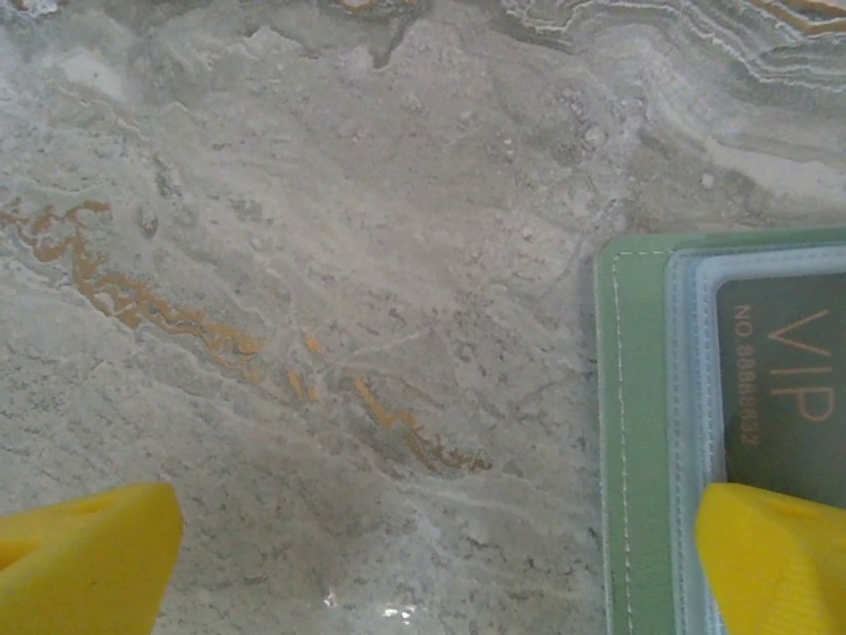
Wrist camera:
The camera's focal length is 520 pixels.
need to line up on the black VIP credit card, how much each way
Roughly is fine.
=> 6 cm right, 3 cm up
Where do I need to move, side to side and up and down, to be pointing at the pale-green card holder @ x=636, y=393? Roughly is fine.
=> 4 cm right, 1 cm up
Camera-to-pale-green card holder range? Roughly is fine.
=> about 10 cm
